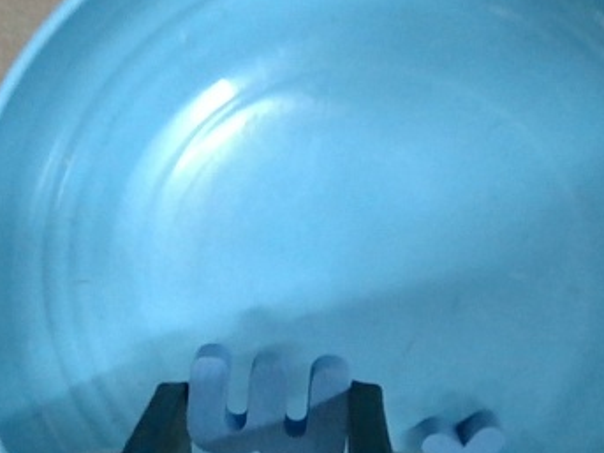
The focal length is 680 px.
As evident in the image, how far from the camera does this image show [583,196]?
0.171m

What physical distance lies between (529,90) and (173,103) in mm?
89

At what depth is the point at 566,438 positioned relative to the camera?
187 millimetres

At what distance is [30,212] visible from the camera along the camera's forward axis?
0.568 feet

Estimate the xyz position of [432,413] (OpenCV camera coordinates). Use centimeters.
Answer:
(3.6, 5.1, 19.0)

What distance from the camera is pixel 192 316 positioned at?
0.188 metres

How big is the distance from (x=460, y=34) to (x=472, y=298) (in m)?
0.068

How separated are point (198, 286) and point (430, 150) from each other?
0.071 meters

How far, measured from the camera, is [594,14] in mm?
150

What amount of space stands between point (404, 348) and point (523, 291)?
35 mm

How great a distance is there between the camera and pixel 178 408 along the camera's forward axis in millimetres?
152

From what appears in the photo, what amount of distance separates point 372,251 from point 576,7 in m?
0.076

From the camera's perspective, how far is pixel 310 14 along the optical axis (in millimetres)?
163

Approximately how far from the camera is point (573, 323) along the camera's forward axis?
0.180 m

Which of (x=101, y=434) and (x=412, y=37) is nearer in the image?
(x=412, y=37)

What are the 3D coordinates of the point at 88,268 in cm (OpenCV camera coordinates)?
(-5.7, 1.1, 18.4)

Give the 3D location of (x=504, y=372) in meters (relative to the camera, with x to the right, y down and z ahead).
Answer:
(0.054, 0.039, 0.185)

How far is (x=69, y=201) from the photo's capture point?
0.177 meters

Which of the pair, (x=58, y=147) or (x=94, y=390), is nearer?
(x=58, y=147)

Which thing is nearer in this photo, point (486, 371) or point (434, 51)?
point (434, 51)

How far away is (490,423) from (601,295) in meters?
0.045
